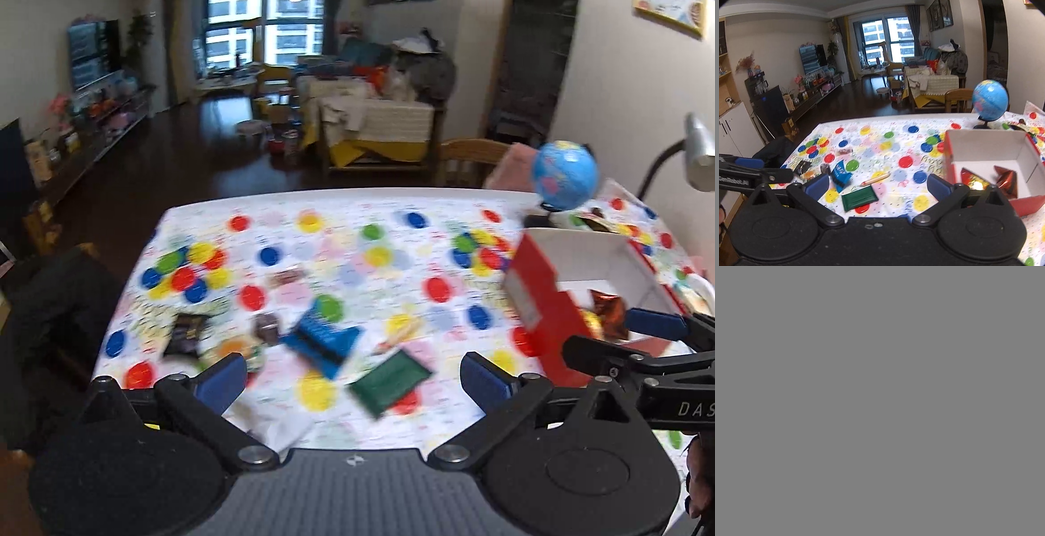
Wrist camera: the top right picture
Operator: distance from the red box at (988, 143) to the red-yellow packet at (971, 180)? Tell me briefly.
Robot: 0.5 feet or so.
Operator: distance from the surface at (916, 107) to the surface at (808, 24)? Tell me briefly.
Robot: 11.7 feet or so.
Operator: distance from the surface at (845, 94) to the surface at (799, 86)? Tell me briefly.
Robot: 3.8 feet or so.
Operator: distance from the surface at (846, 39) to the surface at (905, 119)? Tell me briefly.
Robot: 15.0 feet or so.
Operator: What is the distance between the camera and the red-yellow packet at (971, 180)? Tell me briefly.
Robot: Somewhere near 0.9 feet.
Operator: How far is the surface at (916, 107) from me, looking through this camera? Answer in a sentence.
Robot: The surface at (916, 107) sits about 6.9 feet away.
Operator: At what distance from the camera does the surface at (799, 86) appear? Tell me briefly.
Robot: Maybe 9.2 feet.
Operator: From this vantage point, how far off is the red box at (988, 143)? Tell me briefly.
Robot: Depth: 1.1 feet.
